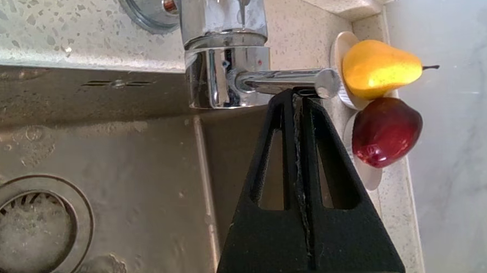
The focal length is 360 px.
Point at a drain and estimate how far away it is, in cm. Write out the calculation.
Position in the image: (31, 227)
Edge pixels: (0, 207), (58, 265)
Size in the image = √((58 - 0)² + (265 - 207)²) = 82 px
Actual size ≈ 8.5 cm
Depth = focal length · actual size / size in the image = 360 · 8.5 / 82 = 37.3 cm
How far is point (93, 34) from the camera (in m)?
0.203
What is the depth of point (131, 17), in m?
0.224
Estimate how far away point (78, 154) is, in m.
0.415
